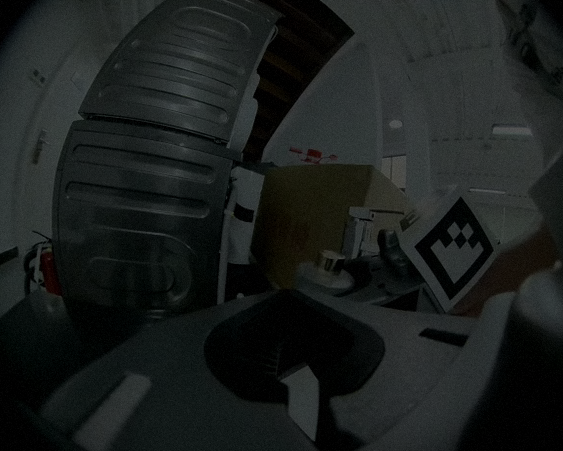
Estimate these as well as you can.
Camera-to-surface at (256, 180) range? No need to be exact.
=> 106 cm
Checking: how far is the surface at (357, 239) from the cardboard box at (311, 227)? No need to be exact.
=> 19 cm
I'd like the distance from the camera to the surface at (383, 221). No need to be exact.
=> 37 cm
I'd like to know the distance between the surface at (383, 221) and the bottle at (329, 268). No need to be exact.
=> 34 cm
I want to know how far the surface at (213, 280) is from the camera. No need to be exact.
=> 43 cm
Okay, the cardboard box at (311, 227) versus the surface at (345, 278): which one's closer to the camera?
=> the surface at (345, 278)
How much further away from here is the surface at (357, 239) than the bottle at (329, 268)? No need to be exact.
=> 11 cm
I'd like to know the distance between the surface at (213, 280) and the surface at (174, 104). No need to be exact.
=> 52 cm
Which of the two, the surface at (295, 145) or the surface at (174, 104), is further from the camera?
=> the surface at (295, 145)
